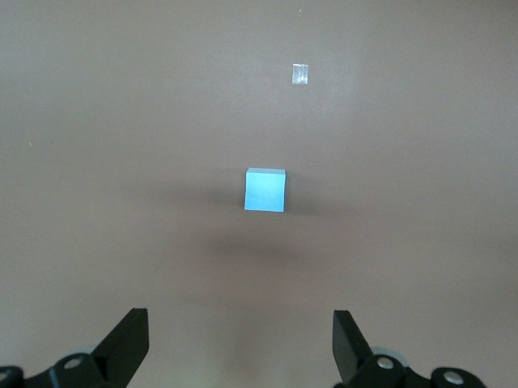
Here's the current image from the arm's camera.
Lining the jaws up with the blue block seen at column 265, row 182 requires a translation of 2 cm to the right and 6 cm up.
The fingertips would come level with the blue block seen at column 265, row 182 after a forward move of 33 cm.
